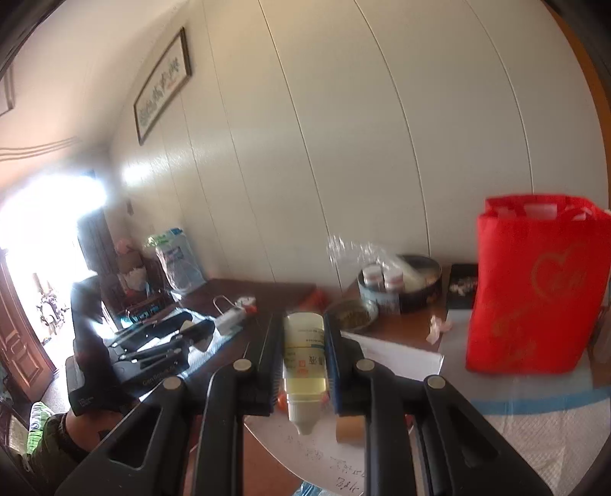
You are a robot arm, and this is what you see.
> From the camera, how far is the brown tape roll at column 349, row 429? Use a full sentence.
The depth of the brown tape roll at column 349, row 429 is 0.28 m.
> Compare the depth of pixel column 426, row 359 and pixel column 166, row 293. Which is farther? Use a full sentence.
Of the pair pixel column 426, row 359 and pixel column 166, row 293, the one farther out is pixel column 166, row 293.
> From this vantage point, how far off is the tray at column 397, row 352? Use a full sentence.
In camera coordinates, the tray at column 397, row 352 has a depth of 0.42 m.
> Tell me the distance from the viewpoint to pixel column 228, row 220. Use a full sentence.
The z-distance from the camera to pixel column 228, row 220 is 1.26 m.
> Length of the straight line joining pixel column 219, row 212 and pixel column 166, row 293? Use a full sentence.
Measured in 3D, the distance from pixel column 219, row 212 to pixel column 166, row 293 is 1.38 m.
